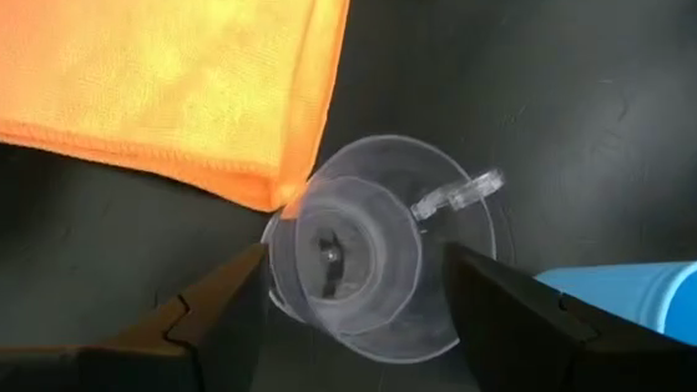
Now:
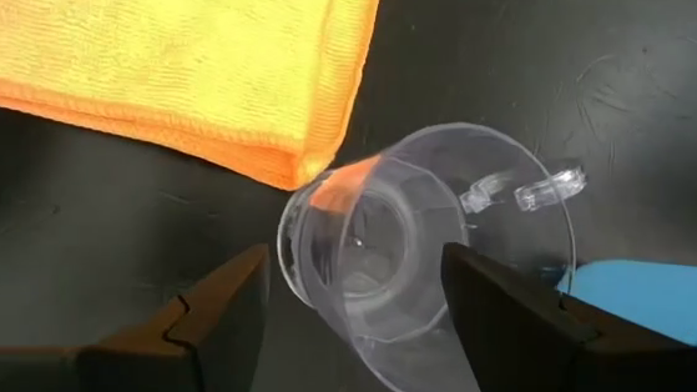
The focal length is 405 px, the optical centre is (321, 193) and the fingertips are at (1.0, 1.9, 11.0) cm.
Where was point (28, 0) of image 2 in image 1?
[55, 64]
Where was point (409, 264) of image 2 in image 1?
[376, 272]
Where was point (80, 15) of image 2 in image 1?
[96, 75]
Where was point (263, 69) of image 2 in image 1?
[244, 112]
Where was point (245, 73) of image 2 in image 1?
[229, 115]
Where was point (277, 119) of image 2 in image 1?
[255, 150]
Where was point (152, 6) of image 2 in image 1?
[154, 67]
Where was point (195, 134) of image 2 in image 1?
[187, 165]
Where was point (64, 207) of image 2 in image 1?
[75, 229]
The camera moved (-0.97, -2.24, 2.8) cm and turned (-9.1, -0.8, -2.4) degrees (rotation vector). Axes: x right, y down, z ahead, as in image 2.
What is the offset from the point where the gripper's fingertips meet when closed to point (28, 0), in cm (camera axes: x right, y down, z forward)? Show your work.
Match in image 1: (55, 64)
Lens distortion: small
Without the rotation = (55, 64) rotated by (9.1, 0.8, 2.4) degrees = (52, -22)
Parallax in x = 52 - 28 = 24 px
Pixels from centre = 52 - 321 = -269 px
Depth = (focal length * move right - pixels from centre * move ahead) / parallax = (405 * (-0.97) - (-269) * 2.8) / 24 = (-392.85 - (-753.2)) / 24 = 360.35 / 24 = 15.0 cm
Right of the camera: about -11.0 cm
Down from the camera: about -7.3 cm
From the fingertips = (right, down, depth) - fingertips = (-11.0, -7.3, 15.0) - (1.0, 1.9, 11.0) = (-12.0, -9.2, 4.0) cm
Between the fingers? no
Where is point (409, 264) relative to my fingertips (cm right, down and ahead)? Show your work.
Match in image 1: (376, 272)
Lens distortion: small
Without the rotation = (376, 272) rotated by (9.1, 0.8, 2.4) degrees = (379, 209)
Parallax in y = 209 - 264 = -55 px
Pixels from centre = 209 - 193 = 16 px
Depth = (focal length * move down - pixels from centre * move ahead) / parallax = (405 * (-2.24) - 16 * 2.8) / (-55) = (-907.2 - 44.8) / (-55) = -952 / (-55) = 17.3 cm
Right of the camera = (x - centre x) * depth / focal length = (409 - 321) * 17.3 / 405 = 3.8 cm
Down from the camera = (y - centre y) * depth / focal length = (264 - 193) * 17.3 / 405 = 3.0 cm
From the fingertips = (right, down, depth) - fingertips = (3.8, 3.0, 17.3) - (1.0, 1.9, 11.0) = (2.8, 1.1, 6.3) cm
Between the fingers? no
